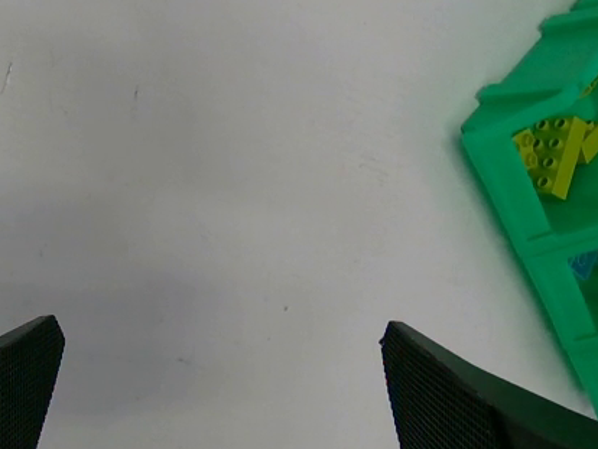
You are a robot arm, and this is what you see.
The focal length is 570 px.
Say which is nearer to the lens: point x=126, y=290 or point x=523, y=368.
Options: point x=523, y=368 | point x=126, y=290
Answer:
point x=126, y=290
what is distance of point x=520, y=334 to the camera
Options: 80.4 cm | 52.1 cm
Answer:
52.1 cm
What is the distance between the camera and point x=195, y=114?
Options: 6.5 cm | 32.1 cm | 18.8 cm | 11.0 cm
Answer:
32.1 cm
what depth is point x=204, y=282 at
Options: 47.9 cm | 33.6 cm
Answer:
33.6 cm
